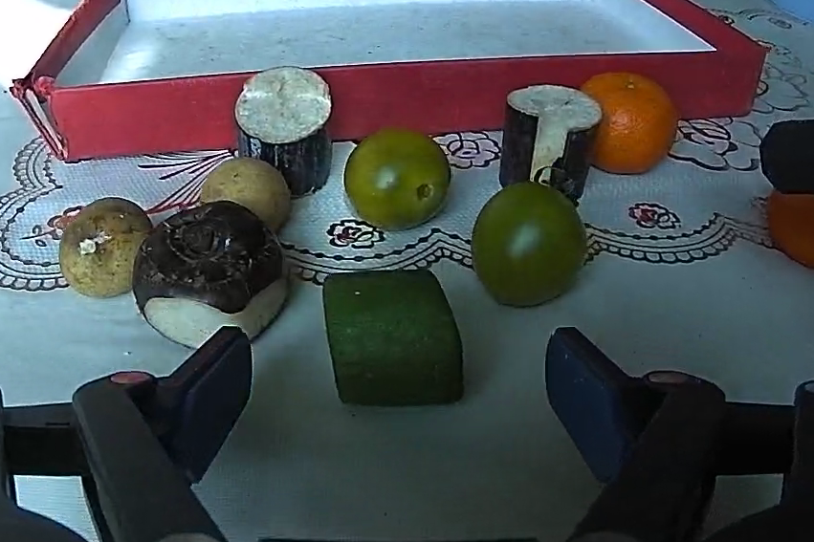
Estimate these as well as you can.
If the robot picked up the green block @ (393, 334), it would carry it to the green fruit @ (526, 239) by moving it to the right in the frame.
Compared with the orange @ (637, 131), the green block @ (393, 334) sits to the left in the photo.
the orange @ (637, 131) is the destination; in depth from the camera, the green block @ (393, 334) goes farther
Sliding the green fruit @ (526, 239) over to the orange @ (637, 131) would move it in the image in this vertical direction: up.
